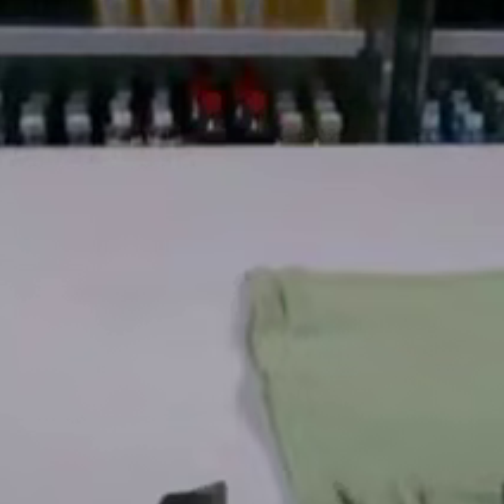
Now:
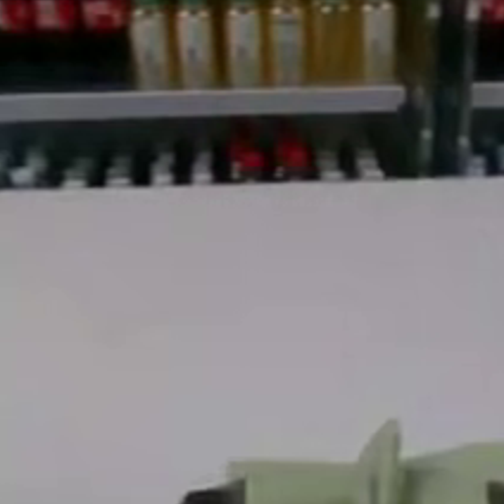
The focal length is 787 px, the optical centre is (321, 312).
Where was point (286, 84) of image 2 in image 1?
[248, 25]
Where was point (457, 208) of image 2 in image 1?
[423, 176]
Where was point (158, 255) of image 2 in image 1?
[159, 218]
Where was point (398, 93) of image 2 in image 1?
[358, 39]
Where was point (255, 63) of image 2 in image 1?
[217, 2]
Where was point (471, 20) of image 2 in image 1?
out of view
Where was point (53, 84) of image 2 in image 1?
[10, 17]
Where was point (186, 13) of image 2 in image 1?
out of view
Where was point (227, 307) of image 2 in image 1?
[231, 272]
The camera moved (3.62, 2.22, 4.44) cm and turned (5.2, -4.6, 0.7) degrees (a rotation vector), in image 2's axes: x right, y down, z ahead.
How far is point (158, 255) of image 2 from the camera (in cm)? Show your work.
In image 1: (159, 218)
Lens distortion: small
Corrected for the turn = (159, 218) rotated by (-5.2, 4.6, -0.7) degrees = (224, 292)
Shift in x = 224 - 158 = 66 px
Pixels from centre = 224 - 321 = -97 px
Depth = (focal length · move right - pixels from centre · move ahead) / shift = (787 · 3.62 - (-97) · 4.44) / 66 = (2848.94 - (-430.68)) / 66 = 3279.62 / 66 = 49.7 cm
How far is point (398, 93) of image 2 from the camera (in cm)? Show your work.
In image 1: (358, 39)
Lens distortion: small
Corrected for the turn = (358, 39) rotated by (-5.2, 4.6, -0.7) degrees = (417, 114)
Shift in y = 114 - 93 = 21 px
Pixels from centre = 114 - 312 = -198 px
Depth = (focal length · move down - pixels from centre · move ahead) / shift = (787 · 2.22 - (-198) · 4.44) / 21 = (1747.14 - (-879.12)) / 21 = 2626.26 / 21 = 125.1 cm
